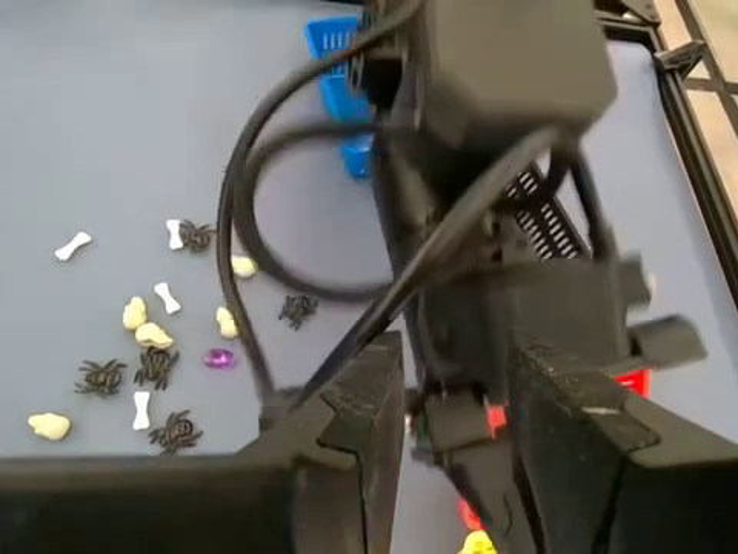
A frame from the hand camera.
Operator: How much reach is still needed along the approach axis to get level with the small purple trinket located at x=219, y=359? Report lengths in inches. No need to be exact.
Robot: 9 inches
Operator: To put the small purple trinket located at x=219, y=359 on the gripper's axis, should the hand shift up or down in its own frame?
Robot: Down
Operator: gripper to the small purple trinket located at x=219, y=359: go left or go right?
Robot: Left
